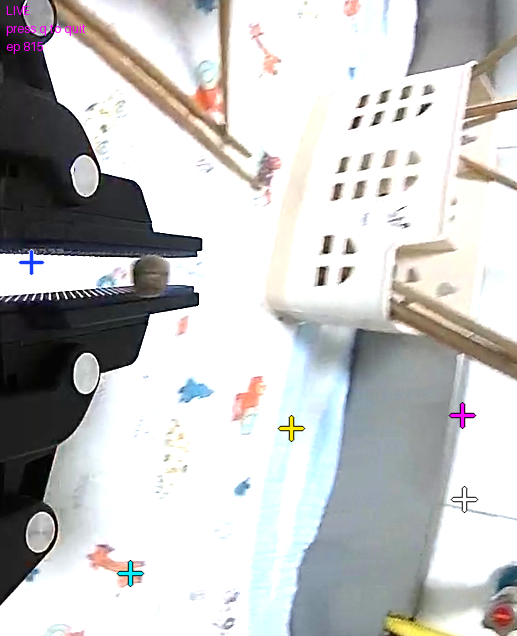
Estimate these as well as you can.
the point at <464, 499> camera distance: 15.8 inches
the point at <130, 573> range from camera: 12.3 inches
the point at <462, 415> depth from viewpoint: 16.4 inches
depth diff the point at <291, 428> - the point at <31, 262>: 6.8 inches
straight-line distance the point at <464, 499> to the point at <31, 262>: 14.8 inches
